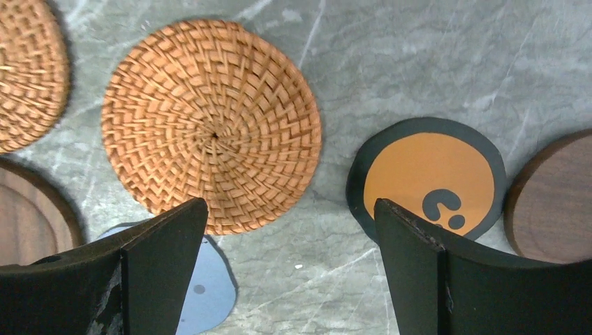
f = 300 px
To hide the part of the dark brown coaster located at [547, 221], which half of the photo should you cover, the right or left?
(a) left
(b) right
Answer:
(b) right
If I pad the canvas so the dark brown coaster located at [547, 221] ends up centred, which side needs no padding, left or right?
(a) right
(b) left
Answer:
(b) left
